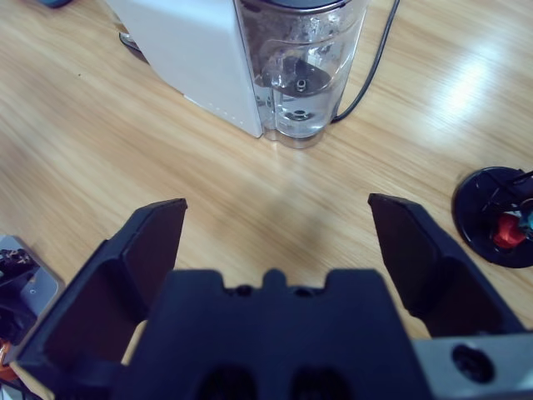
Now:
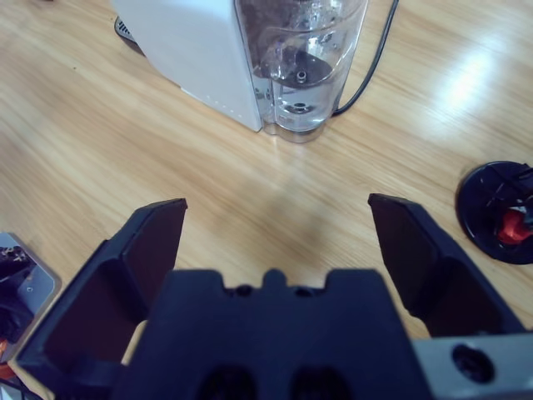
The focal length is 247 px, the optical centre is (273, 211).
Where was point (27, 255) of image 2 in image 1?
[31, 257]
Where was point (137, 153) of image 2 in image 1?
[140, 158]
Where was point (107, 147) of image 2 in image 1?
[111, 152]
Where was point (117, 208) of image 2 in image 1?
[119, 212]
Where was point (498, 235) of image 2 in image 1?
[494, 239]
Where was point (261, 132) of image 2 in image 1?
[262, 138]
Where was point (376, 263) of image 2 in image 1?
[375, 265]
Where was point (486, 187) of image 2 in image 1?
[482, 192]
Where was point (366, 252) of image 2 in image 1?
[365, 256]
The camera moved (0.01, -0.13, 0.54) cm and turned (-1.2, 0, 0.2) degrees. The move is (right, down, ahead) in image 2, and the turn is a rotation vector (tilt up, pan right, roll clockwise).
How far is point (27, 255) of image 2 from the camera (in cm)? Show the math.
Same point in image 1: (31, 257)
Lens distortion: too large to triangulate
Depth ≈ 27.2 cm
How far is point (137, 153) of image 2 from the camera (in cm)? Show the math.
Same point in image 1: (140, 158)
Lens distortion: small
With the camera's turn undone = (140, 158) rotated by (1.2, 0, -0.2) degrees = (139, 153)
Disparity in x = 139 − 137 = 2 px, too small to triangulate
Depth ≈ 30.7 cm
